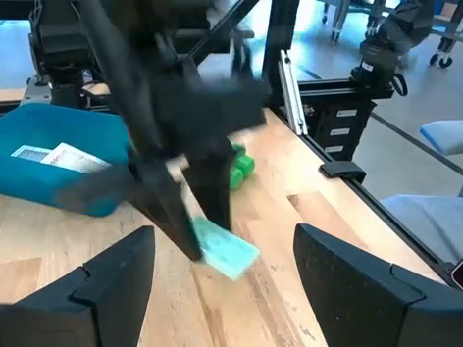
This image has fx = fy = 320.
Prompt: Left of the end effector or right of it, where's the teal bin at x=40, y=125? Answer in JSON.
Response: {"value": "left"}

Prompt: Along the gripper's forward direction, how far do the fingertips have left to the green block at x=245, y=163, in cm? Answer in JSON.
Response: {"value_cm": 29.3}

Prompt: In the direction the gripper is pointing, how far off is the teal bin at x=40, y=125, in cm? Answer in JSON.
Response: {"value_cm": 34.6}

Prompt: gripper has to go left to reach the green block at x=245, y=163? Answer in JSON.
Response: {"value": false}

